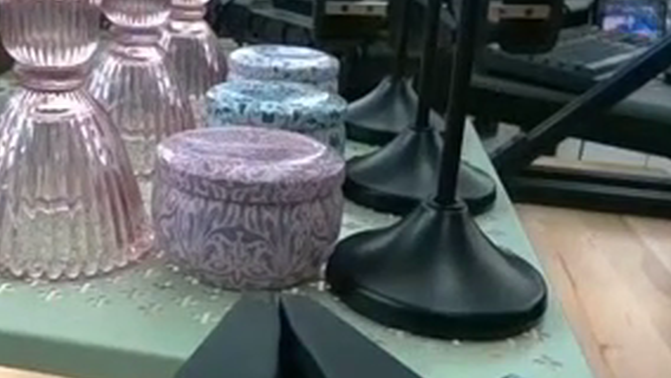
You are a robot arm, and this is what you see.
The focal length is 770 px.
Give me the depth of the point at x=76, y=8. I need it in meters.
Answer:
0.234 meters or so.
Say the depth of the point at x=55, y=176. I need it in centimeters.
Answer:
Maybe 23.4 centimeters.
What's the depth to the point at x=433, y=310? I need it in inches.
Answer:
That's 9.0 inches.
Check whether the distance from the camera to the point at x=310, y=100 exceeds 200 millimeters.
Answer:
yep
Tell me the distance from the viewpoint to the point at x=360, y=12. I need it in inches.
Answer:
Roughly 22.8 inches.
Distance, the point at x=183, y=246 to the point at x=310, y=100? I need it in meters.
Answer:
Looks like 0.107 meters.
